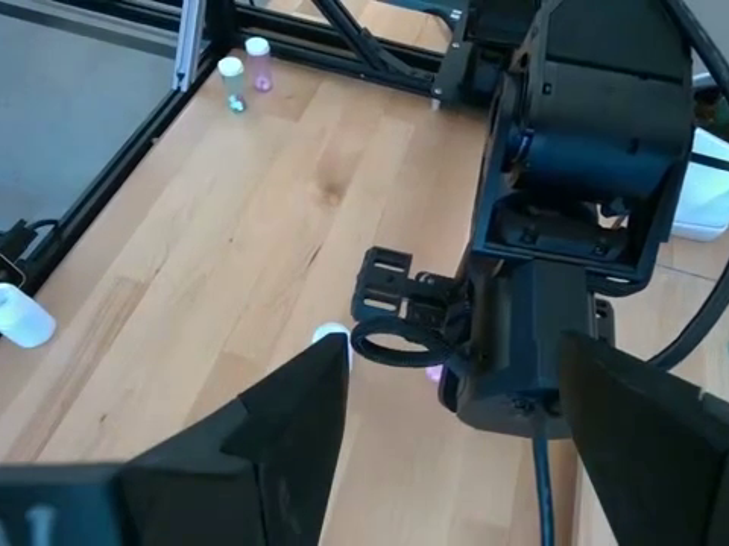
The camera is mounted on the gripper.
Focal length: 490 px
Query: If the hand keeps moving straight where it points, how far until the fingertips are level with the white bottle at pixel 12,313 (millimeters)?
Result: 263 mm.
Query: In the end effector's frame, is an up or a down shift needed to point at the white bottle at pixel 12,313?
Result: Down.
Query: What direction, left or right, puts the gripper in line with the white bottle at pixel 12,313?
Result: Left.
